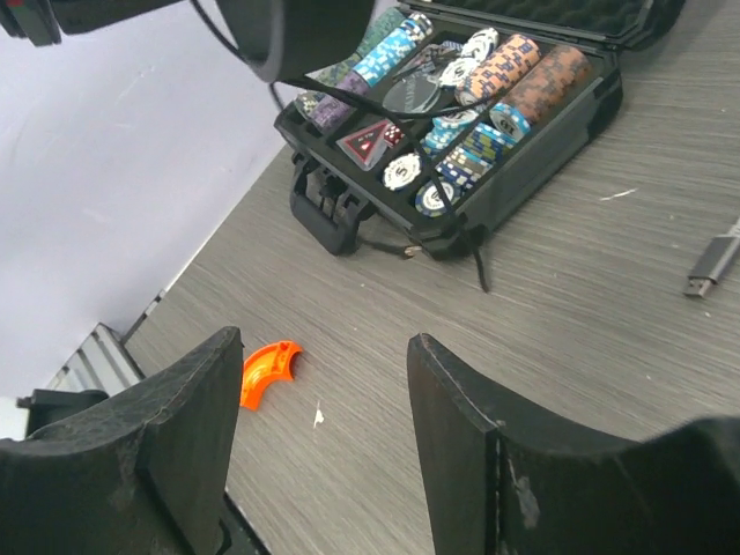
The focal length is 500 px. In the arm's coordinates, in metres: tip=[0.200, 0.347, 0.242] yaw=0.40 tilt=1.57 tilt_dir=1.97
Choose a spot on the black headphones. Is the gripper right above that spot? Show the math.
Black headphones: pixel (296, 35)
Spot straight below the gripper: (526, 521)
Error right in the image: about 0.032 m (measured parallel to the ground, though from here the point appears left of the landing spot)
Error up in the image: about 0.045 m
Image right, in the arm's axes = (cos(yaw), sin(yaw)) = (cos(0.40), sin(0.40)) = (0.921, 0.389)
Image up, in the arm's axes = (-sin(yaw), cos(yaw)) = (-0.389, 0.921)
Move = error right * image right + error up * image up = 0.032 * (0.921, 0.389) + 0.045 * (-0.389, 0.921) = (0.012, 0.054) m
New position = tip + move = (0.200, 0.347) + (0.012, 0.054) = (0.212, 0.401) m
Distance to move = sqrt(0.012^2 + 0.054^2) = 0.055 m
Lined up (within 0.02 m)? 0.055 >= 0.02, so no
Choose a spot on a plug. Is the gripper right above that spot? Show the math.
Plug: pixel (722, 253)
Spot straight below the gripper: (526, 521)
Error right in the image: about 0.157 m
Error up in the image: about 0.128 m
Image right, in the arm's axes = (cos(yaw), sin(yaw)) = (cos(0.40), sin(0.40)) = (0.921, 0.389)
Image up, in the arm's axes = (-sin(yaw), cos(yaw)) = (-0.389, 0.921)
Move = error right * image right + error up * image up = 0.157 * (0.921, 0.389) + 0.128 * (-0.389, 0.921) = (0.095, 0.179) m
New position = tip + move = (0.200, 0.347) + (0.095, 0.179) = (0.295, 0.526) m
Distance to move = sqrt(0.095^2 + 0.179^2) = 0.203 m
Lined up (within 0.02 m)? 0.203 >= 0.02, so no
